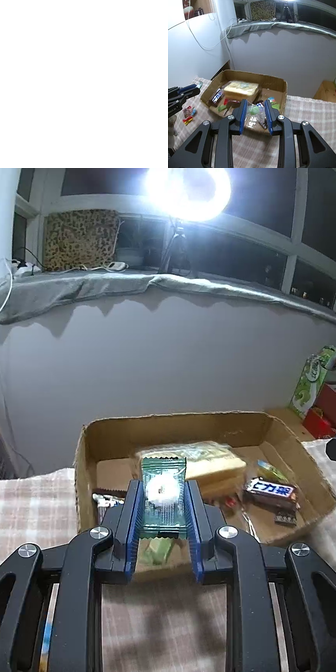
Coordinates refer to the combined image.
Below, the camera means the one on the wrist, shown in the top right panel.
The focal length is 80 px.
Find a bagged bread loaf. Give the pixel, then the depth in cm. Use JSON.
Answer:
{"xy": [241, 88], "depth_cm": 24.7}

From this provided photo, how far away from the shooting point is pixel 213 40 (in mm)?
555

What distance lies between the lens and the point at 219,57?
67.5cm

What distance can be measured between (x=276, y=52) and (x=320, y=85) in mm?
548

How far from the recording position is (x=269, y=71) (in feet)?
2.40

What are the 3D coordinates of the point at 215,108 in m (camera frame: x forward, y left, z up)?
(0.269, 0.134, -0.088)

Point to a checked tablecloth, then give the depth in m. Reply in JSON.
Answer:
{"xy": [312, 116], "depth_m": 0.190}

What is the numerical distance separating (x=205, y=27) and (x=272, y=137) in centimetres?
73.4

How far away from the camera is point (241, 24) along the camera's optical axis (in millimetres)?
603

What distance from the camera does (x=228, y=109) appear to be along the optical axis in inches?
10.25

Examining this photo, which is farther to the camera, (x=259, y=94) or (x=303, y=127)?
(x=259, y=94)

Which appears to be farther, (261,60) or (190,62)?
(261,60)

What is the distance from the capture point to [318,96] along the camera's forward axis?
2.013 feet

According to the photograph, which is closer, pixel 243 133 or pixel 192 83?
pixel 243 133

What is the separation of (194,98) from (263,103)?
328 millimetres

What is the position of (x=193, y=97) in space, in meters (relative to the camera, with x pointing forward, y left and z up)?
(0.330, 0.292, -0.072)

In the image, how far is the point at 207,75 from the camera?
0.59m

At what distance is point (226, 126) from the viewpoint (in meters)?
0.06

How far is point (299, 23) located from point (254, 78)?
0.59 meters
